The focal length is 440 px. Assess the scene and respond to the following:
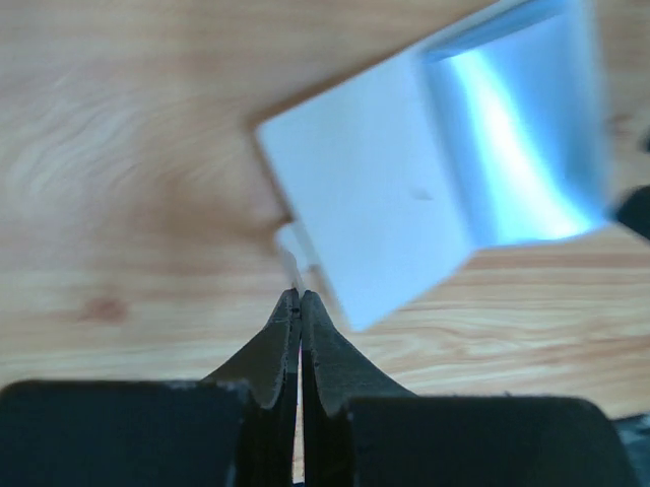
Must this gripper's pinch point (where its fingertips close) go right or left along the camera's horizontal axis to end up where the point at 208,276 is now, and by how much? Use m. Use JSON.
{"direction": "left", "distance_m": 0.042}

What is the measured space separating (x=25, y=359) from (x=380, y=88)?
0.183 m

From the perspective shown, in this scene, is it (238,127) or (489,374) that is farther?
(489,374)

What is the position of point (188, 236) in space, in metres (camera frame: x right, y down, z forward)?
(-0.056, -0.003, 0.178)

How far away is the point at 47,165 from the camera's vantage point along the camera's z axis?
15.2 cm

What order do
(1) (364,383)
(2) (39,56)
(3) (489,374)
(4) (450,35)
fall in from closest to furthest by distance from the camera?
(1) (364,383)
(2) (39,56)
(4) (450,35)
(3) (489,374)

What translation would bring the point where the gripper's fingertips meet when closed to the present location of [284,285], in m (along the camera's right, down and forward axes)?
(-0.010, 0.000, 0.051)

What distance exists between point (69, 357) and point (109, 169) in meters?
0.081

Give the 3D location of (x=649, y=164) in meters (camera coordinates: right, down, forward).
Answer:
(0.181, -0.044, 0.251)

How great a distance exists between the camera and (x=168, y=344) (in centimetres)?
19.0

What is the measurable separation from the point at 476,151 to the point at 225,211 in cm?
11.4

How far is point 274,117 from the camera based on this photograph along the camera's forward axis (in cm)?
17.3

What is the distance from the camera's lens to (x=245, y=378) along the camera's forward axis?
76 millimetres

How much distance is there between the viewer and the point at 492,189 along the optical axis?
20.7 centimetres

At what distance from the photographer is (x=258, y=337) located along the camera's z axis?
0.098 meters

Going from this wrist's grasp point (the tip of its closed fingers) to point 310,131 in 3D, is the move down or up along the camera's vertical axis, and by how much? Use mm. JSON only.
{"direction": "up", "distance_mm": 65}

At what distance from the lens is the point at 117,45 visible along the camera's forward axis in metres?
0.148

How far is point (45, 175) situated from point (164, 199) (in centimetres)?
4.2

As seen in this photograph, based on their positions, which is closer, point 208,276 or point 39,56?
point 39,56

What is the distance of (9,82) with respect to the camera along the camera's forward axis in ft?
0.462

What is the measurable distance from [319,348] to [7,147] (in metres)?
0.133

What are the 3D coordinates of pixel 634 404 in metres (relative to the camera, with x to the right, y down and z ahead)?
(0.225, 0.117, 0.325)

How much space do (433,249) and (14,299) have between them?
0.597 feet

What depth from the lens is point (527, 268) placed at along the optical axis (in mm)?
247

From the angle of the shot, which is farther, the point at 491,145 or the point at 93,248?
the point at 491,145

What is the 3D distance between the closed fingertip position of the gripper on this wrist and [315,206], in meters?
0.053

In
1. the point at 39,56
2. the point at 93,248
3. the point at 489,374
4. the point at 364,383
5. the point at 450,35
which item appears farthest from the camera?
the point at 489,374
